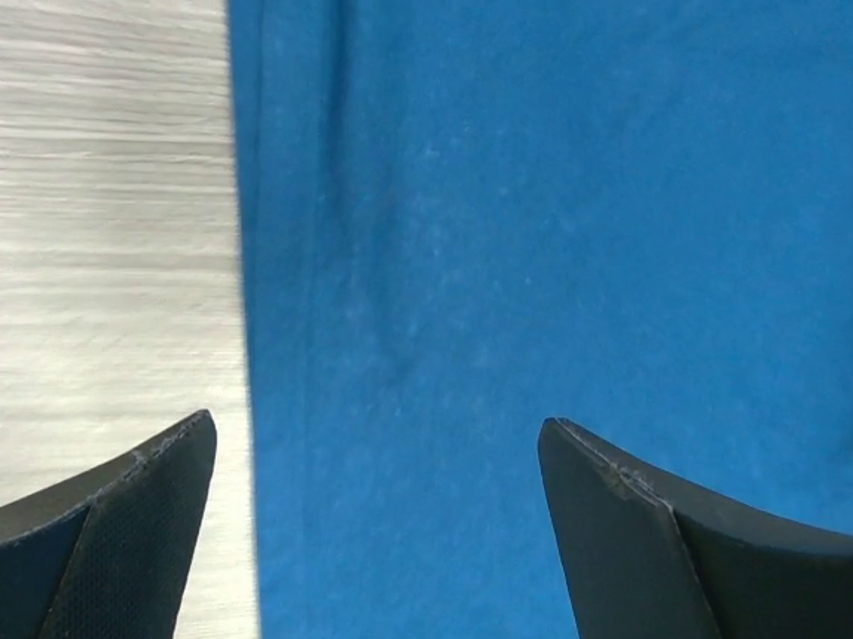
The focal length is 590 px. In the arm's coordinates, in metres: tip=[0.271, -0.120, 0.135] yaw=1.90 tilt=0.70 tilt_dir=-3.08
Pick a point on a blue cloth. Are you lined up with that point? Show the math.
Blue cloth: pixel (528, 210)
Spot straight below the gripper: (326, 340)
Gap right in the picture ≈ 0.095 m
Gap up in the picture ≈ 0.058 m
Picture right, in the arm's axes = (cos(yaw), sin(yaw)) = (cos(1.90), sin(1.90)) = (-0.323, 0.946)
Picture up, in the arm's axes = (-sin(yaw), cos(yaw)) = (-0.946, -0.323)
Move = gap right × picture right + gap up × picture up = 0.095 × (-0.323, 0.946) + 0.058 × (-0.946, -0.323) = (-0.086, 0.071) m
Goal = tip + move = (0.271, -0.120) + (-0.086, 0.071) = (0.185, -0.049) m
Length of the move = √((-0.086)² + 0.071²) = 0.112 m
Lined up (within 0.02 m)? 0.112 ≥ 0.02, so no
